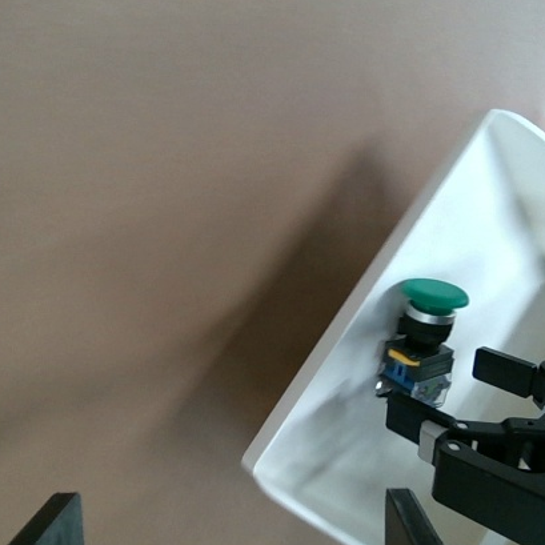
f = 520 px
is the green-capped button at [439, 297] thinner than 14 millimeters across
Answer yes or no. -> No.
